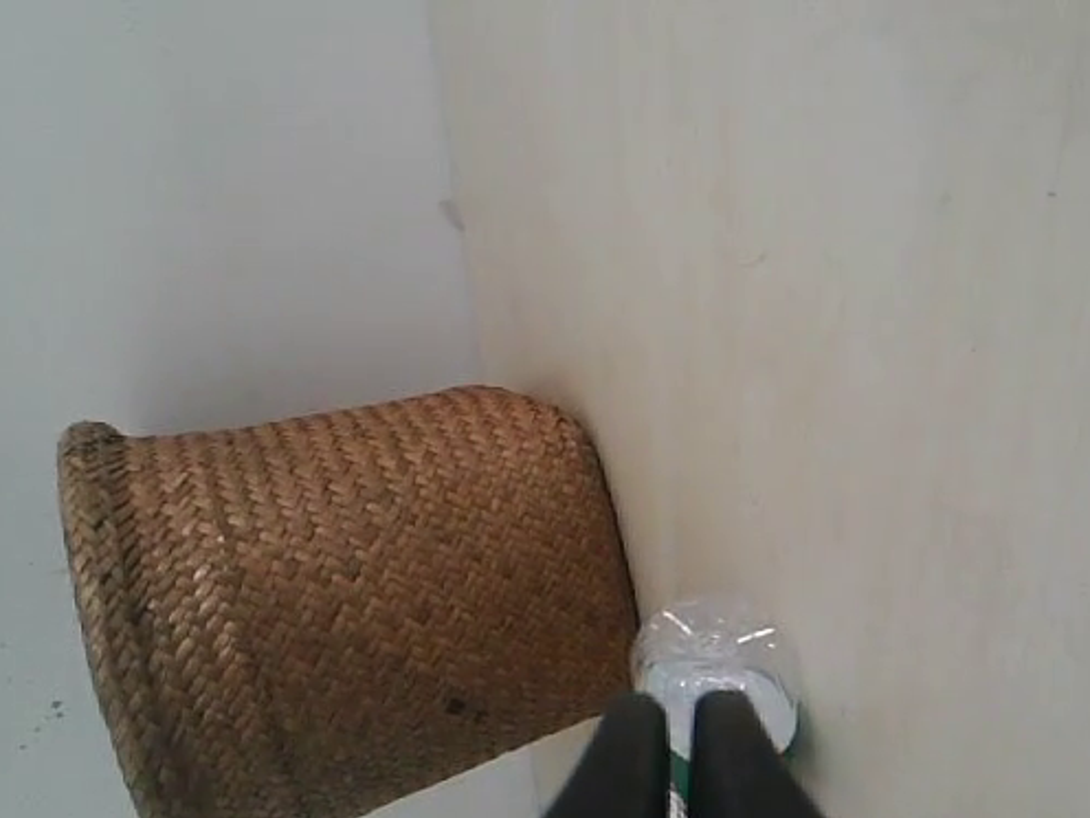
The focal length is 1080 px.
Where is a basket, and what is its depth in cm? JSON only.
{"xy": [352, 616], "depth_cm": 48.8}
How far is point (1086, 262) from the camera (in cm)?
21.7
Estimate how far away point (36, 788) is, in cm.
72.4
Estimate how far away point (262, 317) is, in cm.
63.0
